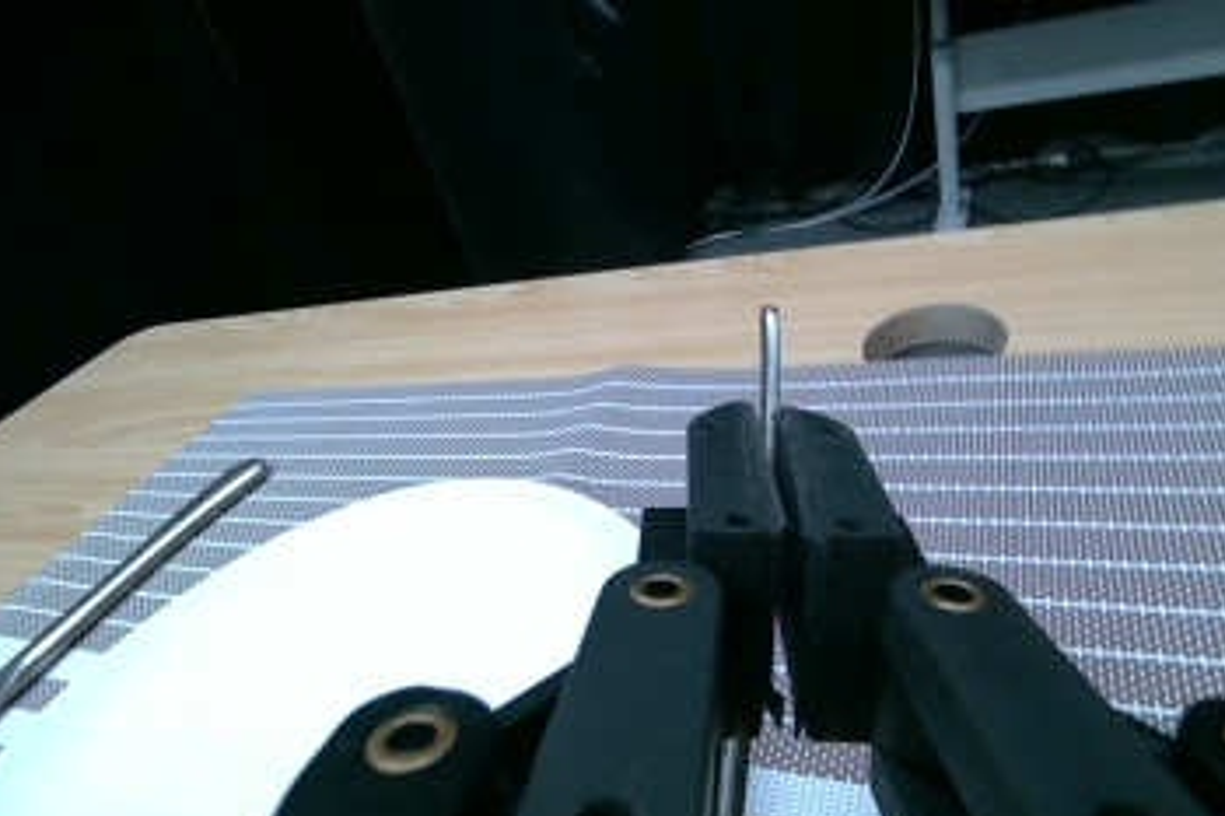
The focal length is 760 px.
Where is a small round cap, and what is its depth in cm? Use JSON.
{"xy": [939, 334], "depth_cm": 27.3}
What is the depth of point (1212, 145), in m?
1.58
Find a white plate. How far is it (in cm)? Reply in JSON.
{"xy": [313, 632], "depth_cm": 23.0}
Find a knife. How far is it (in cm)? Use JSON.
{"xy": [138, 565], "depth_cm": 28.7}
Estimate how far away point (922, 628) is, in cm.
6.5
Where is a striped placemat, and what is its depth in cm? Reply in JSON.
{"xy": [1083, 474], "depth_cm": 20.5}
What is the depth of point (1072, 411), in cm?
22.5
